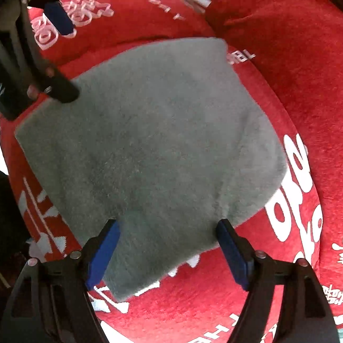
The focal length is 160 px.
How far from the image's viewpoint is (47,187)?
11.7 centimetres

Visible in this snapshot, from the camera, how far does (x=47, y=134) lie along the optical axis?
118mm

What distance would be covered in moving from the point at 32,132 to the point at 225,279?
29.5 centimetres

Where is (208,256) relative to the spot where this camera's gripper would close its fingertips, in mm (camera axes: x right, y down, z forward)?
(48, 63, 53)

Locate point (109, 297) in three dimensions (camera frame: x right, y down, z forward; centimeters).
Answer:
(-7.2, 14.5, 13.6)

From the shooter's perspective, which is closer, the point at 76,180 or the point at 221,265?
the point at 76,180

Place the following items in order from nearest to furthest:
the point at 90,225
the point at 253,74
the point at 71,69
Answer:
the point at 90,225 → the point at 71,69 → the point at 253,74

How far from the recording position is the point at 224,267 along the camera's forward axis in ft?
0.607

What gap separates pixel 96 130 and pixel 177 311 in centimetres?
24.0

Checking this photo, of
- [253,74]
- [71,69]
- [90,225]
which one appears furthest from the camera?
[253,74]

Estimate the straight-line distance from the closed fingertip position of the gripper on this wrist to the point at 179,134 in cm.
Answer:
7.6

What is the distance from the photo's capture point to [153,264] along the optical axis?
4.38 inches

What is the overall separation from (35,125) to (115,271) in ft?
0.509

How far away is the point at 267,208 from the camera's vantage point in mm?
208

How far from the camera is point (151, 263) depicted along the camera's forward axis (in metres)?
0.111

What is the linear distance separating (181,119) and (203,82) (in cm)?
6.6

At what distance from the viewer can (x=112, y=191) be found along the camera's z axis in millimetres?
122

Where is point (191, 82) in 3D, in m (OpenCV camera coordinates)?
(0.022, -0.098, 0.159)

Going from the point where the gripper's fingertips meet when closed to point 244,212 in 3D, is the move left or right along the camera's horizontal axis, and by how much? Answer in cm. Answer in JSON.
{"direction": "right", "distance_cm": 6.9}

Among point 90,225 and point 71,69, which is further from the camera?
point 71,69

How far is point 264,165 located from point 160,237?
0.424ft

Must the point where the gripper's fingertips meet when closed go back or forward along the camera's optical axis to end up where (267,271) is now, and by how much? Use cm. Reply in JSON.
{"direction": "back", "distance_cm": 7.1}

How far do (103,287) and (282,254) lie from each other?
0.947 feet

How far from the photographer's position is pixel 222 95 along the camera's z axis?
16.9cm

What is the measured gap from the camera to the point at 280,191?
223 mm

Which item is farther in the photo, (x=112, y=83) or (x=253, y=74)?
(x=253, y=74)

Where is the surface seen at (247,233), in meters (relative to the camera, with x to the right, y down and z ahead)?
(0.108, 0.087, 0.199)
